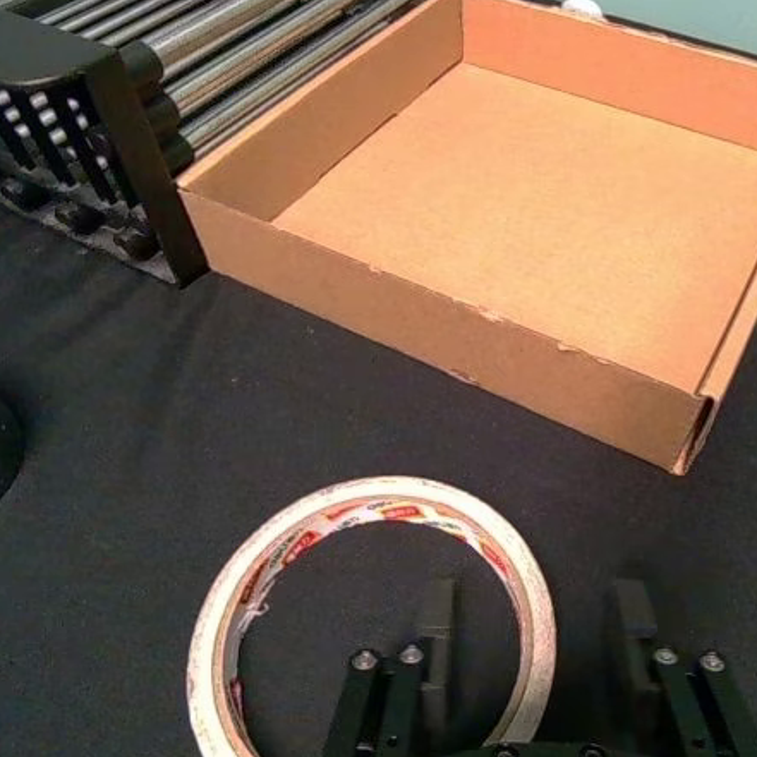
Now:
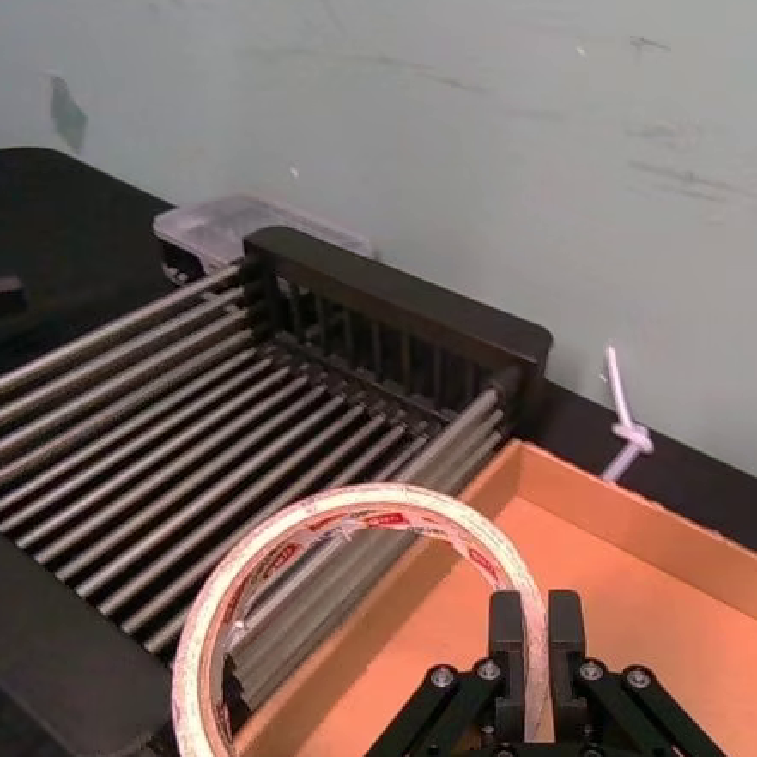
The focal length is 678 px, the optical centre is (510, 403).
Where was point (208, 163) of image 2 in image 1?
out of view
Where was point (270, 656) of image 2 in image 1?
[209, 96]
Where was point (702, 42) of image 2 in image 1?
out of view
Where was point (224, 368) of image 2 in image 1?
out of view
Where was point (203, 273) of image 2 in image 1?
out of view
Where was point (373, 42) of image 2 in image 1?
out of view
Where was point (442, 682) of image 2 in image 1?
on the gripper
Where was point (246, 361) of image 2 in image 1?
out of view
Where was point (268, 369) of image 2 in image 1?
out of view
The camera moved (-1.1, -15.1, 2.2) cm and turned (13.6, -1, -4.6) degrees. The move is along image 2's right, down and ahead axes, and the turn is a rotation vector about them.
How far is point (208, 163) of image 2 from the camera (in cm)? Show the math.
In image 1: out of view, so can't triangulate
Depth by eye ≈ 59.7 cm
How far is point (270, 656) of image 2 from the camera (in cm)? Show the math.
In image 1: (209, 96)
Lens distortion: small
Without the rotation = (209, 96) rotated by (-13.6, 1, 4.6) degrees = (263, 255)
Disparity in y = 255 - 656 = -401 px
Pixels from centre = 255 - 403 = -148 px
Depth = (focal length · move down - pixels from centre · move ahead) / disparity = (678 · (-15.1) - (-148) · 2.2) / (-401) = (-10237.8 - (-325.6)) / (-401) = -9912.2 / (-401) = 24.7 cm
